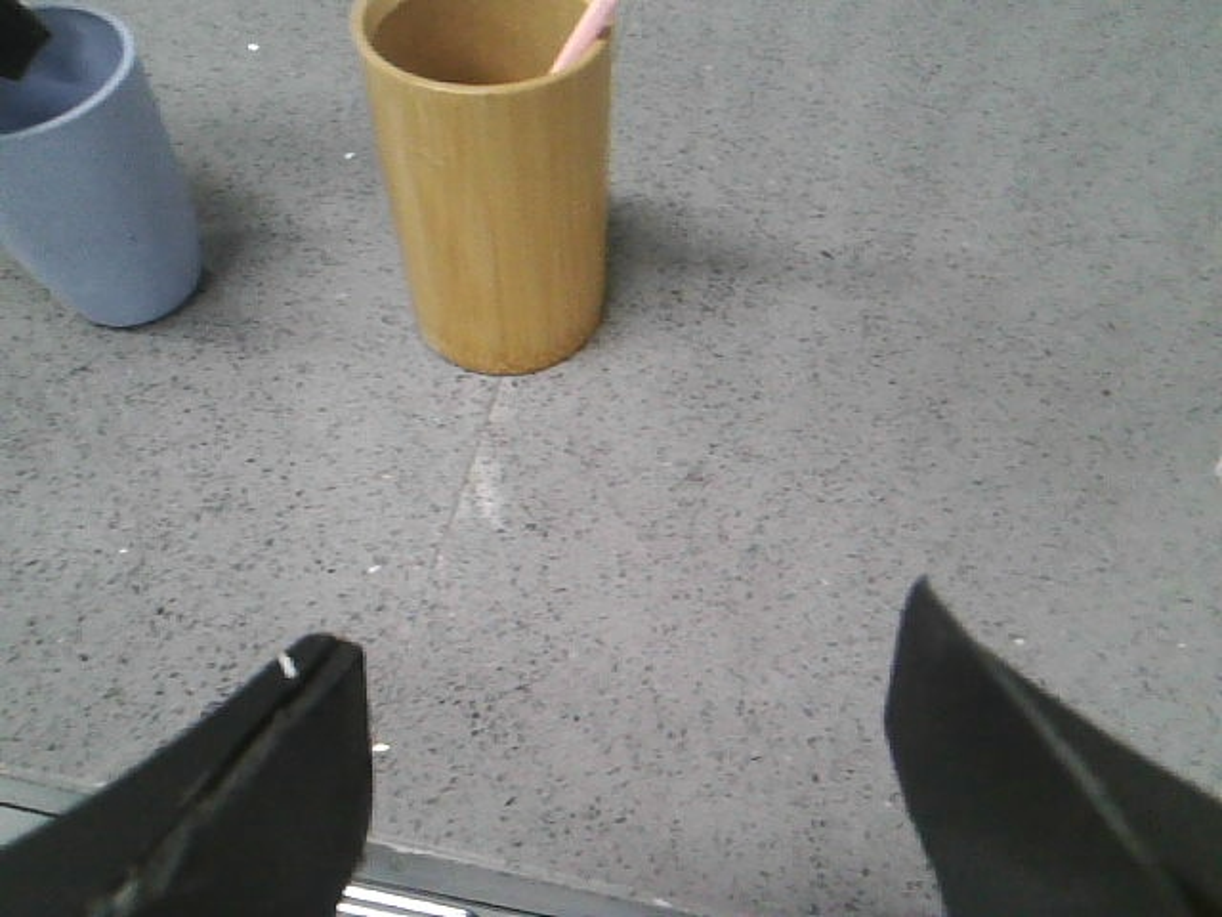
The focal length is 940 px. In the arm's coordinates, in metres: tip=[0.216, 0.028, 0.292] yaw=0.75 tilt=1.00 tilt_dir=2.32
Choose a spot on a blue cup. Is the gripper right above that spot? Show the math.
Blue cup: pixel (96, 199)
Where the gripper would land: below the image
Gap right in the image: about -0.182 m
Gap up in the image: about 0.223 m
Image right, in the arm's axes = (cos(yaw), sin(yaw)) = (cos(0.75), sin(0.75)) = (0.732, 0.682)
Image up, in the arm's axes = (-sin(yaw), cos(yaw)) = (-0.682, 0.732)
Move = gap right * image right + gap up * image up = -0.182 * (0.732, 0.682) + 0.223 * (-0.682, 0.732) = (-0.285, 0.039) m
Goal = tip + move = (0.216, 0.028) + (-0.285, 0.039) = (-0.069, 0.067) m
Distance to move = sqrt((-0.285)^2 + 0.039^2) = 0.288 m
Lined up (within 0.02 m)? 0.288 >= 0.02, so no
